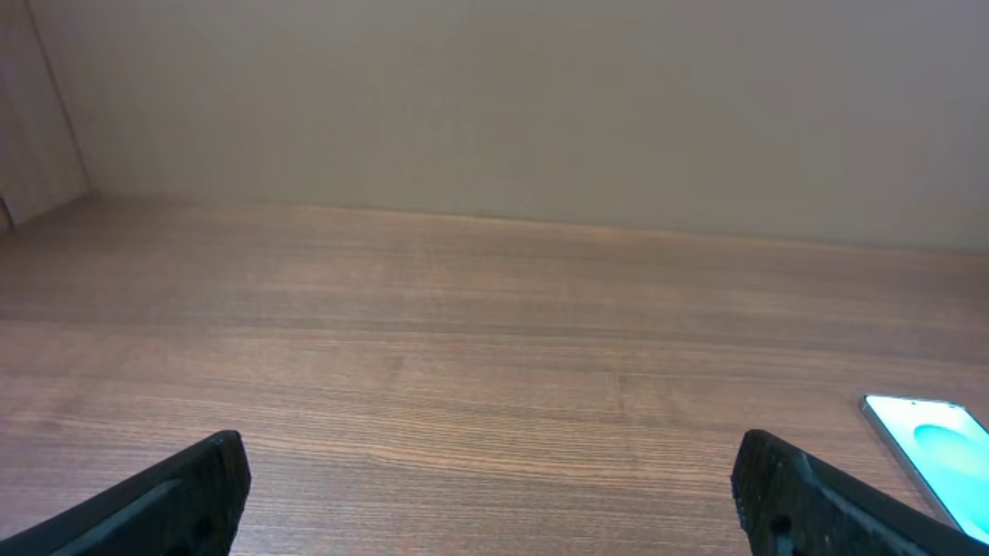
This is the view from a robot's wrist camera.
The sideways correction needed to align the end effector with the phone is 30.1 cm to the right.
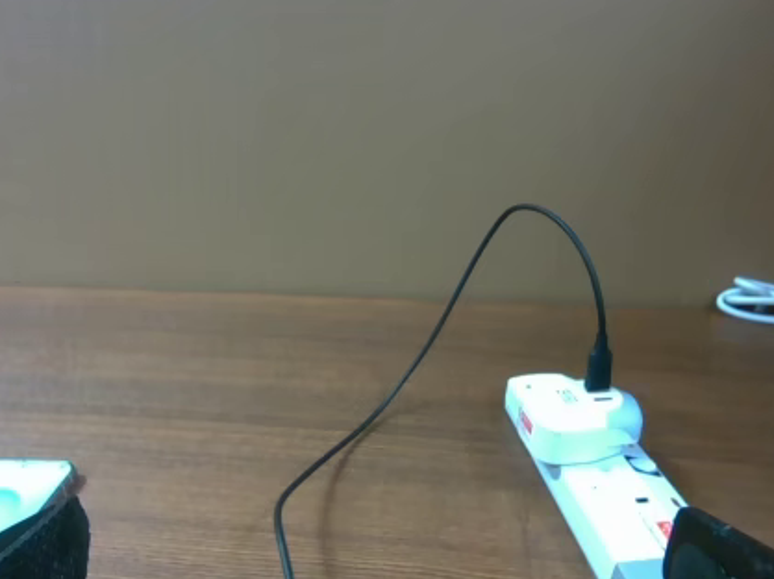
The sideways correction needed to align the end effector with the phone is 22.4 cm to the left.
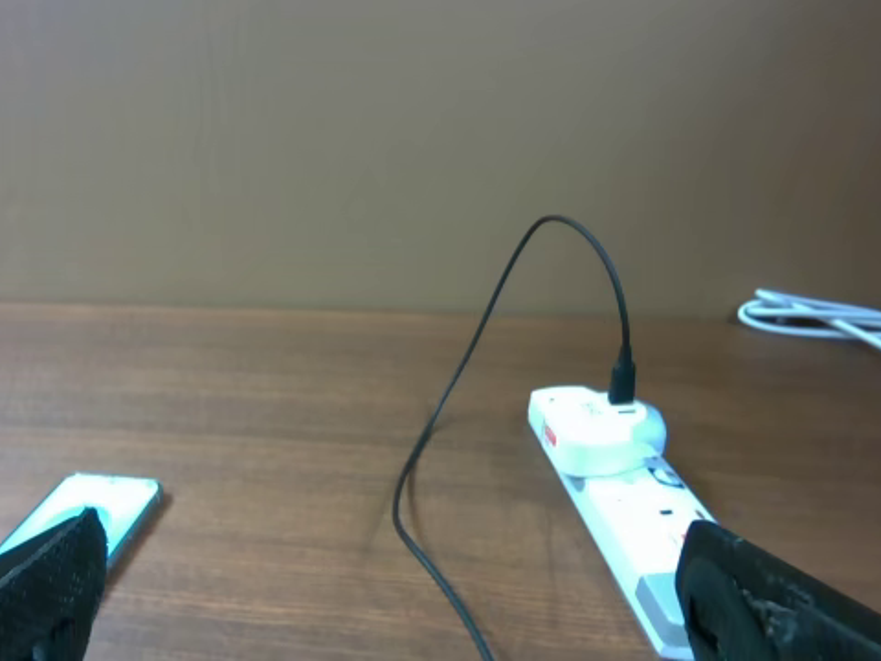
The sideways correction needed to align the end effector with the phone is 16.8 cm to the left.
